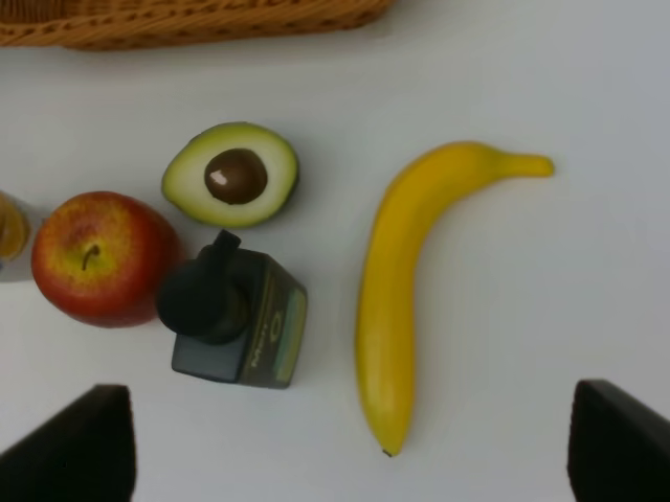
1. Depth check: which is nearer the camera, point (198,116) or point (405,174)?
Closer: point (405,174)
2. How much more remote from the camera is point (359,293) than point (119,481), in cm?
Depth difference is 25.4 cm.
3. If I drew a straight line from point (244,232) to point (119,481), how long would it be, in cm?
Straight line: 30.6 cm.
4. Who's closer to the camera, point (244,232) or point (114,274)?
Point (114,274) is the nearer one.
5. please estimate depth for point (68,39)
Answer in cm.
Point (68,39) sits about 39.3 cm away.
